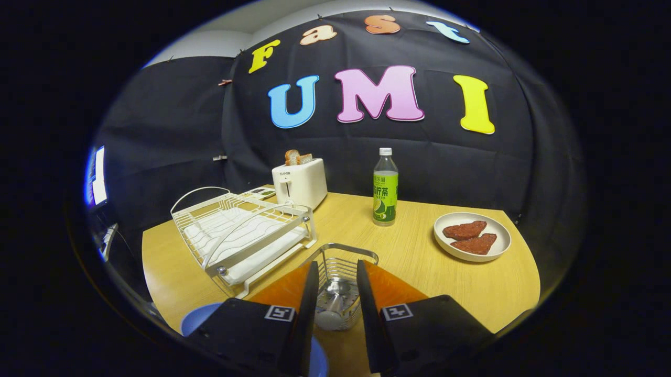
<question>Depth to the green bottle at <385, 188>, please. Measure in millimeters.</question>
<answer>377</answer>
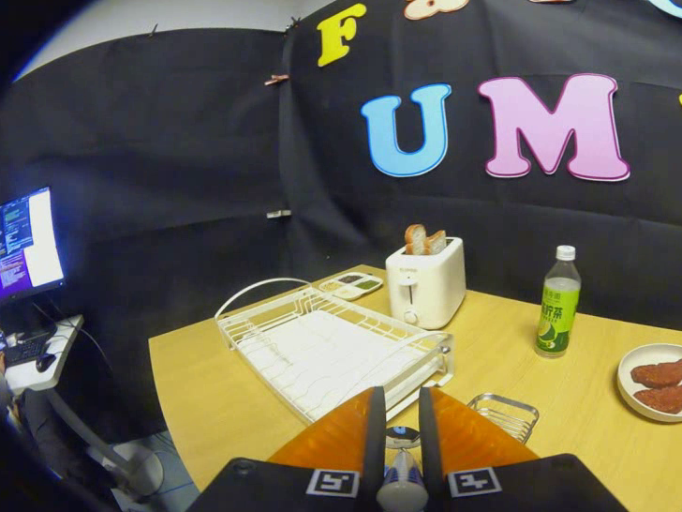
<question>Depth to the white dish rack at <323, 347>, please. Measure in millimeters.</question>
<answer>555</answer>
